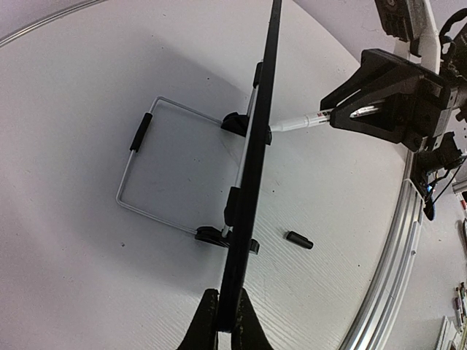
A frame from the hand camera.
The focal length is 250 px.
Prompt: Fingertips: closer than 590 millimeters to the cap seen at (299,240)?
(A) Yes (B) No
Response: (A) Yes

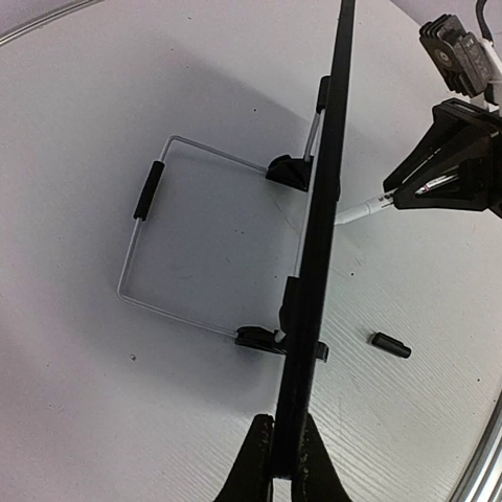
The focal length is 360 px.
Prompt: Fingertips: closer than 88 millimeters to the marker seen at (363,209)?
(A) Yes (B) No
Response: (B) No

